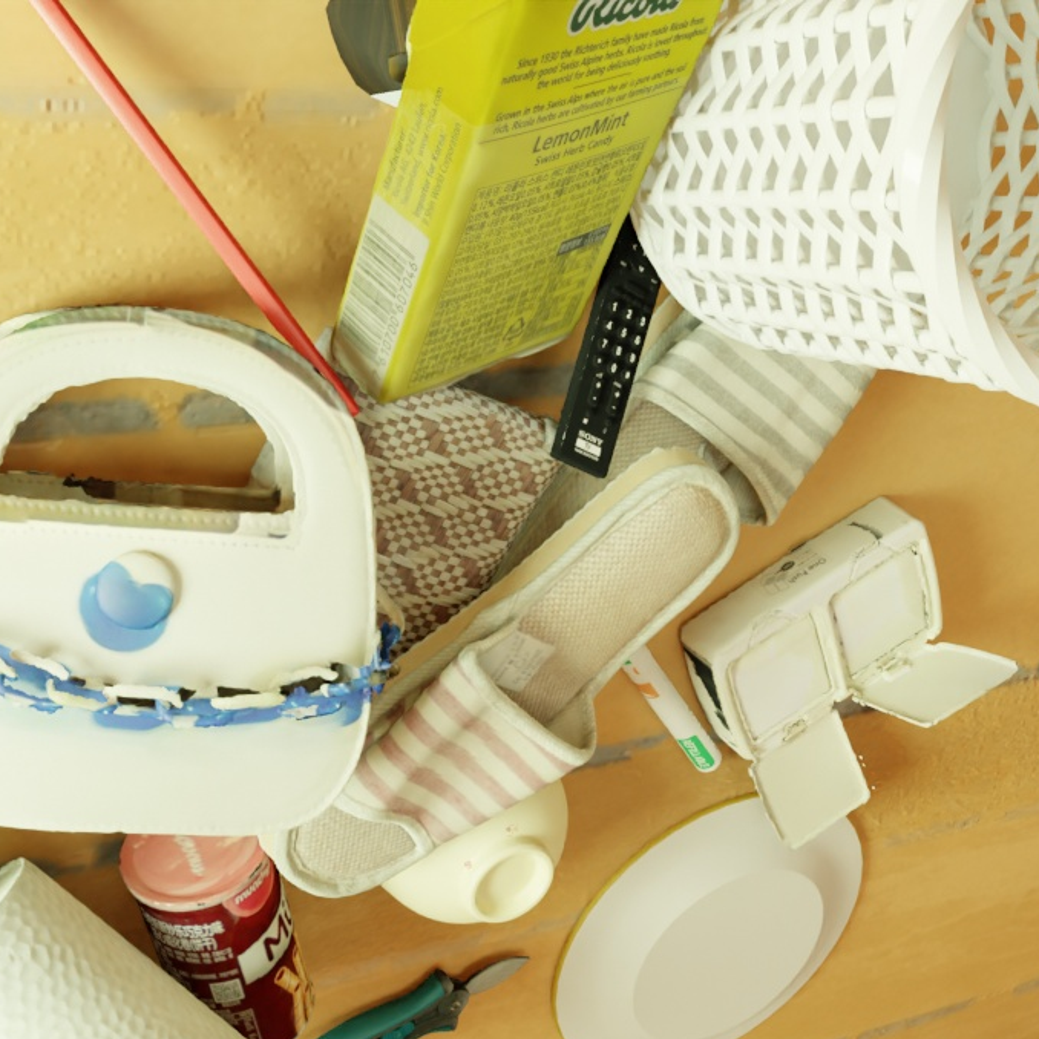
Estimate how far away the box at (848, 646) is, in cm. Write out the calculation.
Opposite edges: (706, 720), (935, 567)
True size ≈ 15.0 cm
Size in the image = √((935 − 706)² + (720 − 567)²) = 275 px
Focal length ≈ 1410 px
Distance from the camera = focal length × true size ÷ size in the image = 1410 × 15.0 ÷ 275 = 76.9 cm
